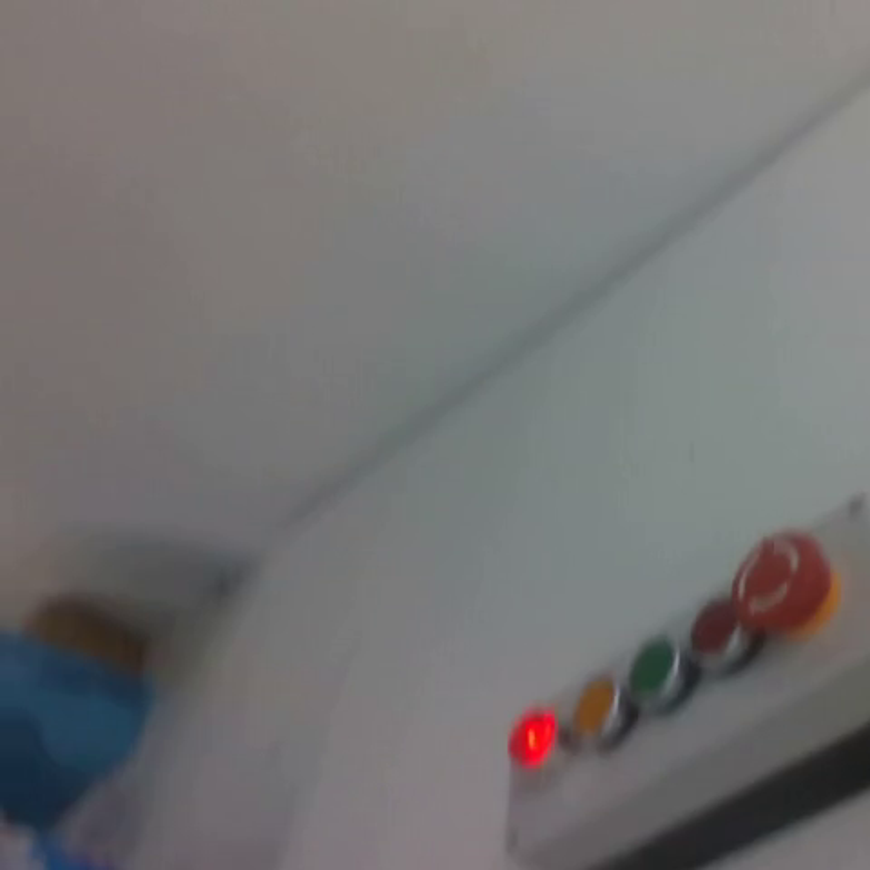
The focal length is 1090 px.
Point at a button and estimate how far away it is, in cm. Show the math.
Location: (783, 584)
Edges: (732, 596), (831, 572)
Span in the image = √((831 − 732)² + (596 − 572)²) = 102 px
Real span ≈ 3.7 cm
Distance = focal length × real span ÷ span in the image = 1090 × 3.7 ÷ 102 = 39.5 cm
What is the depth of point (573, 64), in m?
0.730
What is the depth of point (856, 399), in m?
0.541
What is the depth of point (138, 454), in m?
1.012
